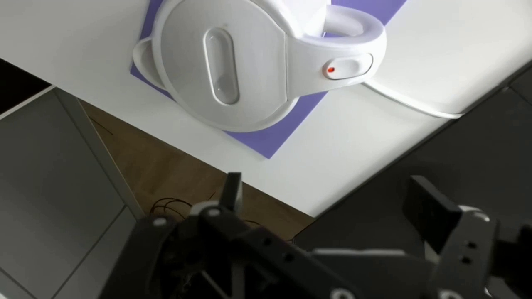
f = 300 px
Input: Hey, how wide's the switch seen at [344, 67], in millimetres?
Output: about 16 millimetres
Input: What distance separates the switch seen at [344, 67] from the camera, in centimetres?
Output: about 23.3 centimetres
